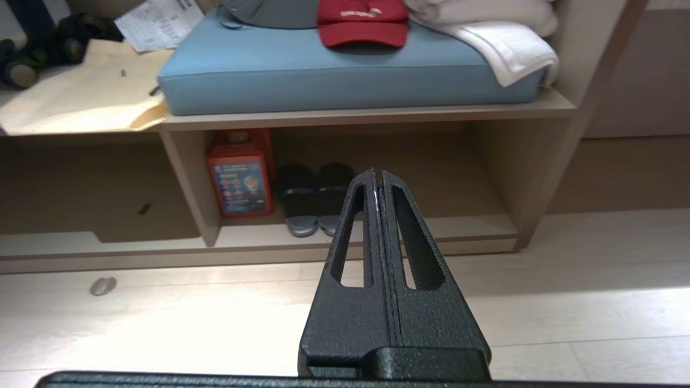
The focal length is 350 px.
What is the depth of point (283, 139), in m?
1.227
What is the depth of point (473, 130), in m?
1.161
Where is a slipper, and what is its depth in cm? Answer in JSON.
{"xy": [295, 175], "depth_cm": 102.7}
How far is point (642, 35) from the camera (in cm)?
109.0
